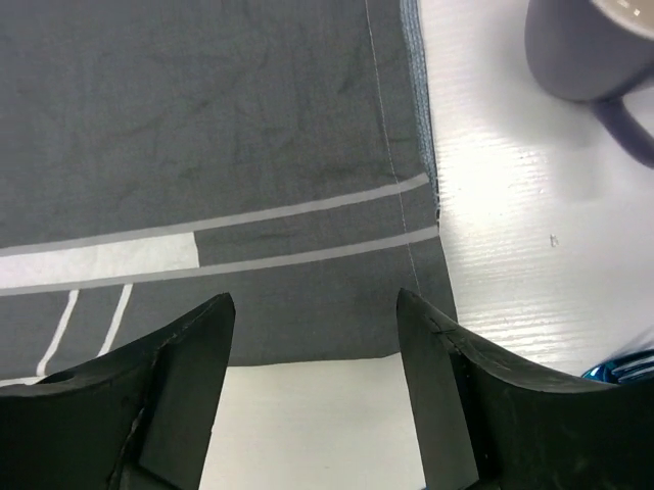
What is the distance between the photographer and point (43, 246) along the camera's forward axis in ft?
0.987

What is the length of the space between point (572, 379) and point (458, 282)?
0.175 meters

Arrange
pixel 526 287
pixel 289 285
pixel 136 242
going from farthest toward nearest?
pixel 136 242 > pixel 289 285 > pixel 526 287

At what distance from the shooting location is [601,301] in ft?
0.752

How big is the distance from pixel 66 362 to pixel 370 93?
0.963 feet

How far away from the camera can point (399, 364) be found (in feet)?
0.833

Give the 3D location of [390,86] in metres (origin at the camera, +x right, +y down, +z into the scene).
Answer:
(0.038, -0.098, 0.244)

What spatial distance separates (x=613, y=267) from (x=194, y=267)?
10.19 inches

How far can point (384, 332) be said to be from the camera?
25.3 cm

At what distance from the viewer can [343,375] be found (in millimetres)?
262

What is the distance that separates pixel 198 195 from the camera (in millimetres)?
273

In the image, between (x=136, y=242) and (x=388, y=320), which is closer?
(x=388, y=320)

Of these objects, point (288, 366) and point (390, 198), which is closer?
point (390, 198)

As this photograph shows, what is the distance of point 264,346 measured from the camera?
27.0cm

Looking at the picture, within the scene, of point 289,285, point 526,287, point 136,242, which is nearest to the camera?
point 526,287

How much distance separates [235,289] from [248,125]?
109mm

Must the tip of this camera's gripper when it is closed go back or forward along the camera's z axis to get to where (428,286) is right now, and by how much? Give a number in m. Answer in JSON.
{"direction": "forward", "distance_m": 0.097}

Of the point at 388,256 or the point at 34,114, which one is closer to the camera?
the point at 388,256

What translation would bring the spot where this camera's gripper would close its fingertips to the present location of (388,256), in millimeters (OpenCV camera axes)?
(42, -14, 101)

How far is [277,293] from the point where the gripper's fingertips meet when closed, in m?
0.121

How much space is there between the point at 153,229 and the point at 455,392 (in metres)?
0.253

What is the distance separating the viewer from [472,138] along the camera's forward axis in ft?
0.784

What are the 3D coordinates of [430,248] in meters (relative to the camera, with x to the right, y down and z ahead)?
(0.062, 0.000, 0.245)

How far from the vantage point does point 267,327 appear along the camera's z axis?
0.268m

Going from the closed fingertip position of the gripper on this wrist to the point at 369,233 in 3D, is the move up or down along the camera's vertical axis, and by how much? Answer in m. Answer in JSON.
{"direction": "up", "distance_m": 0.028}

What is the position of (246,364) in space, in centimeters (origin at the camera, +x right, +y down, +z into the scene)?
(-5.6, 7.9, 27.3)

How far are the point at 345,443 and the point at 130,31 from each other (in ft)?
1.036
